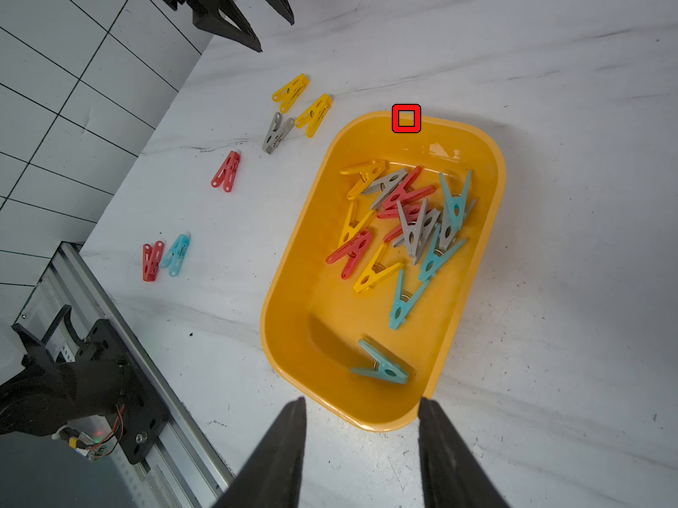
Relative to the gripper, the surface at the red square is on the right.
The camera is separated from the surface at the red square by 26.5 cm.
